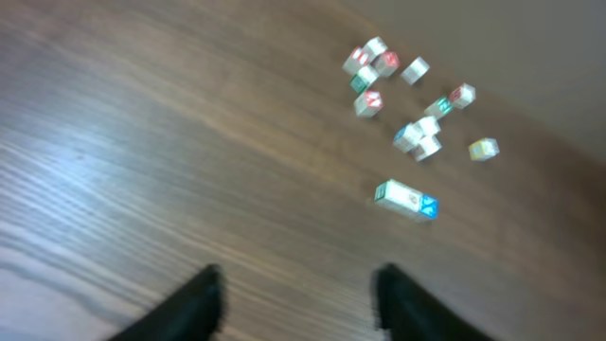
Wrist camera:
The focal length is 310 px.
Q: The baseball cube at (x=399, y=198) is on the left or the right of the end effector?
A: right
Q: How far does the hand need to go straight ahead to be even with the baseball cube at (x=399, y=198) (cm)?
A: 31
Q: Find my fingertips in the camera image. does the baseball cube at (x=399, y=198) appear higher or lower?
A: higher
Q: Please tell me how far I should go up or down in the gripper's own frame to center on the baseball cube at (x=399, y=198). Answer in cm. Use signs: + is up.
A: -16
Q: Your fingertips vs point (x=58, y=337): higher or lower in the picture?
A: higher
